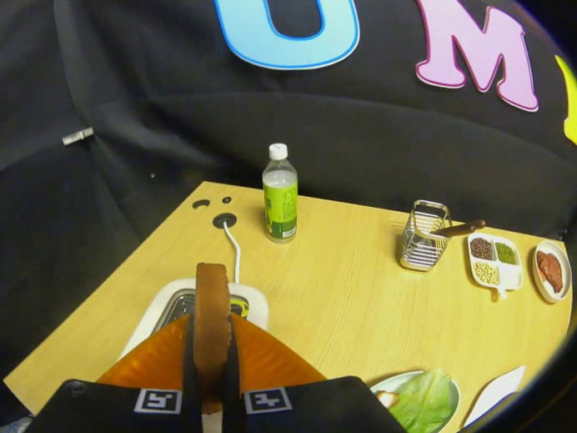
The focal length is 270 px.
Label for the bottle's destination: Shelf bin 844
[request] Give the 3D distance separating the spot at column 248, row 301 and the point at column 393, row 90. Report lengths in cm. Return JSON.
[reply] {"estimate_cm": 53.9}
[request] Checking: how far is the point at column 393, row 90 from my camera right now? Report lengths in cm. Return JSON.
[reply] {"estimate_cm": 50.0}
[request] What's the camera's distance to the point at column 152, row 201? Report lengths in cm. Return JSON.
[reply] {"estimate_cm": 83.7}
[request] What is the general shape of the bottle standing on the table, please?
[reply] Cylindrical, with a narrower neck
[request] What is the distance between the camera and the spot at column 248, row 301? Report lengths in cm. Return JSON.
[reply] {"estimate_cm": 25.9}
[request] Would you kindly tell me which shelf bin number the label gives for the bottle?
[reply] Shelf bin 844
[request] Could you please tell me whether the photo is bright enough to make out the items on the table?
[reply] Yes, the tabletop is well lit and the items on it can be made out.
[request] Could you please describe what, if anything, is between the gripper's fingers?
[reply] A long, brown object appears to be between the gripper's fingers.
